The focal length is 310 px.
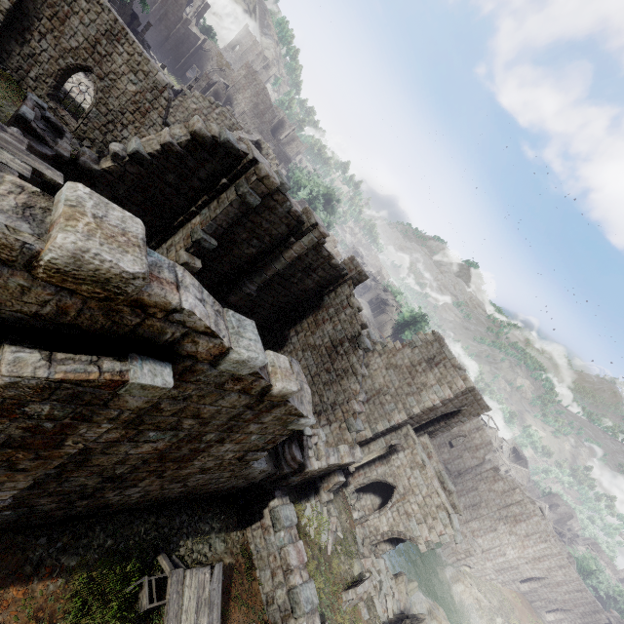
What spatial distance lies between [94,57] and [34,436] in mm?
21368

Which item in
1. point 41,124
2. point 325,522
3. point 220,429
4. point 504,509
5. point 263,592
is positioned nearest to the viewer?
point 220,429

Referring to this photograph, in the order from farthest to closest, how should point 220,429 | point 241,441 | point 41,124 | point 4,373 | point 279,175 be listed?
point 279,175 > point 41,124 > point 241,441 > point 220,429 > point 4,373

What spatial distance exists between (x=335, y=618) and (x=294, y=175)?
222 feet

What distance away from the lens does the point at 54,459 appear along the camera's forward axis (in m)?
3.71

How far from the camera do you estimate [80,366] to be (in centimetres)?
277

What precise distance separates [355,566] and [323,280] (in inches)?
575

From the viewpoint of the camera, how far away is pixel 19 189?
2213 mm

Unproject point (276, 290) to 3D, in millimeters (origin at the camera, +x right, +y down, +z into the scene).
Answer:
(-2042, -1259, 17906)

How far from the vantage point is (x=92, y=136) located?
707 inches

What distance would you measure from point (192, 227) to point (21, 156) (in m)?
7.13

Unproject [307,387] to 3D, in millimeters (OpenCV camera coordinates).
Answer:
(-108, 1863, 7691)

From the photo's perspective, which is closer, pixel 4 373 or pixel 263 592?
pixel 4 373

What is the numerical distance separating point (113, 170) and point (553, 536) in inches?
2259

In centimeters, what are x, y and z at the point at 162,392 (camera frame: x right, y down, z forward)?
(-158, 85, 329)

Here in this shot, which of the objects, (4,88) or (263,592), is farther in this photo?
(4,88)

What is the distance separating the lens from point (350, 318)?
58.5ft

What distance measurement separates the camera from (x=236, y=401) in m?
5.13

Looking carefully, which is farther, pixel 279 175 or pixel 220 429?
pixel 279 175

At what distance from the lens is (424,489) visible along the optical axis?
17422mm

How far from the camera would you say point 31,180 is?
360 inches

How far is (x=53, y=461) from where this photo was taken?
147 inches

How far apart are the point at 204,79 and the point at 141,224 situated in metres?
66.3
